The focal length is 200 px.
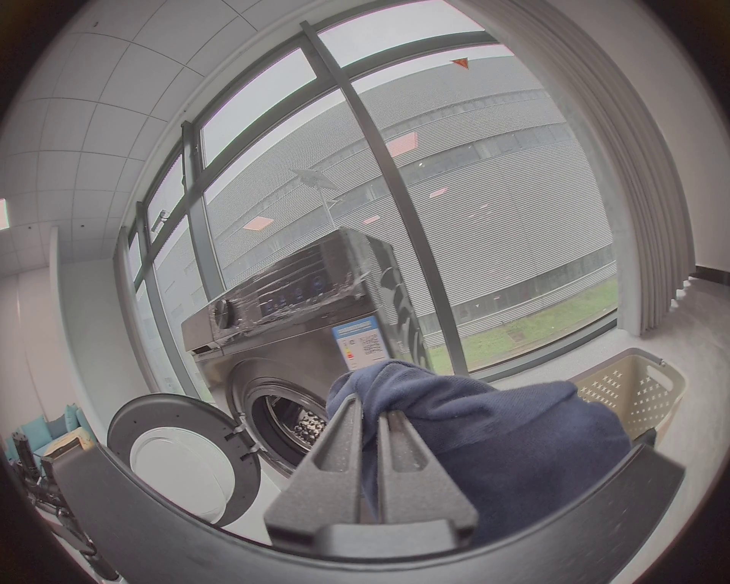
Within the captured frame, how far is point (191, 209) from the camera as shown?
1234 mm

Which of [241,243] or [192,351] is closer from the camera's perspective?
[192,351]

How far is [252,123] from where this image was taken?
1.060 meters

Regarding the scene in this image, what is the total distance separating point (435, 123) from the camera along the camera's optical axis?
81.2 centimetres

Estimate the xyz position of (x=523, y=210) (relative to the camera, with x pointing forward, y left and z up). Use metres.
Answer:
(0.793, -0.795, 0.407)

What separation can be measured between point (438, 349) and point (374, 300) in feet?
2.791

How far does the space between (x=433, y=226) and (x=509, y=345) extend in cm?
78.1

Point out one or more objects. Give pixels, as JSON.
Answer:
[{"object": "laundry basket", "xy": [631, 388]}]

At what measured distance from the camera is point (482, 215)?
2.830 feet

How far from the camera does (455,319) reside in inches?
39.28

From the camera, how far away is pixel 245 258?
4.194 ft

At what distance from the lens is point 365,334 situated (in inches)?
10.56

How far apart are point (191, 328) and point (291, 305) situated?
384mm

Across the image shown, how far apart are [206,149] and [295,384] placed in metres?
2.204

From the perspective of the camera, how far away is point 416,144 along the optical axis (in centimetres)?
86.6

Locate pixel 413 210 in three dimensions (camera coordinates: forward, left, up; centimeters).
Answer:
(82.1, -20.6, 35.6)

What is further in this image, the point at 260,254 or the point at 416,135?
the point at 260,254

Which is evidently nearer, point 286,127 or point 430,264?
point 430,264
